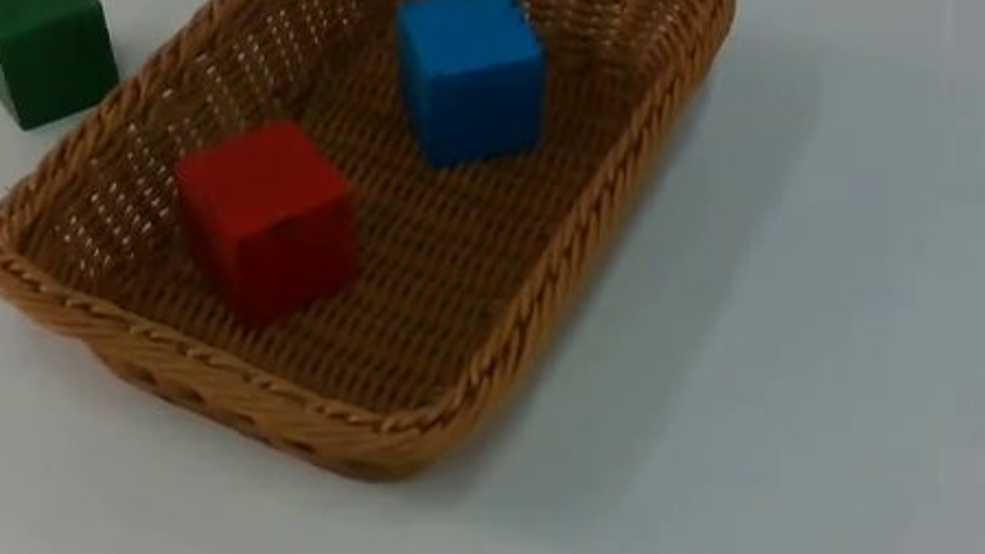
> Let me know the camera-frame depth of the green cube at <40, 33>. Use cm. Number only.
56.7
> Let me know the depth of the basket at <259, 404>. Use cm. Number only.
42.2
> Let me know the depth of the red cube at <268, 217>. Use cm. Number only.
47.1
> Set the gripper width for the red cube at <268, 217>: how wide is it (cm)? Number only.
6.4
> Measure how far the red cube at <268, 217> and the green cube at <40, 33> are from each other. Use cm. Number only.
16.7
